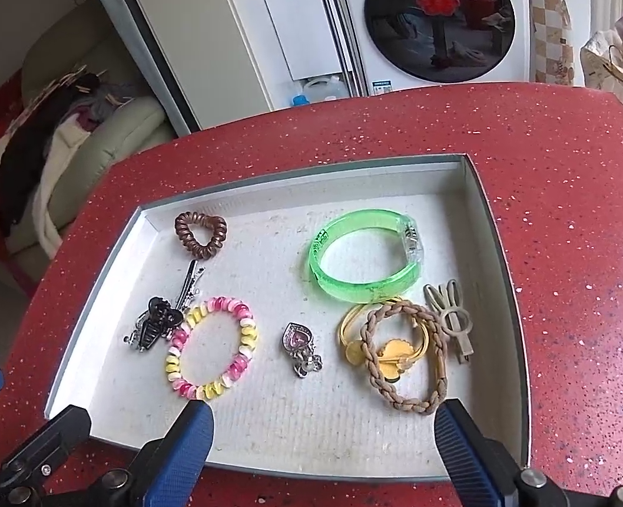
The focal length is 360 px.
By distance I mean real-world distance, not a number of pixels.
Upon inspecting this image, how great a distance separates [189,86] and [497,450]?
3.877 ft

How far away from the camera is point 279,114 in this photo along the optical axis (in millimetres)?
447

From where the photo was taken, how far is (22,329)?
330 mm

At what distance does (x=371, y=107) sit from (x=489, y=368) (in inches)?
13.02

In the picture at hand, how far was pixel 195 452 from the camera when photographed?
0.09m

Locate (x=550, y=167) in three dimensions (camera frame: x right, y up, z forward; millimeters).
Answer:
(208, 85, 264)

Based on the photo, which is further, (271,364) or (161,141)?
(161,141)

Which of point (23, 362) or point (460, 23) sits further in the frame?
point (460, 23)

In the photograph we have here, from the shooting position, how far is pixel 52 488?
0.597 feet

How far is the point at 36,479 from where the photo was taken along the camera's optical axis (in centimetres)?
9.1

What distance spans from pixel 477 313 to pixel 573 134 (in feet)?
0.84

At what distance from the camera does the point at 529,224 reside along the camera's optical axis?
228 millimetres

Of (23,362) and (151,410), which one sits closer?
(151,410)

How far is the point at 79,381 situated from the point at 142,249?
0.14 m

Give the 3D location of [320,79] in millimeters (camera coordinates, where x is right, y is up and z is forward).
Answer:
(30, 662, 1259)

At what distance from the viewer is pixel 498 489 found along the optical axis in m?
0.06

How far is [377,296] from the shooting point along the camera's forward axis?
20.5 cm
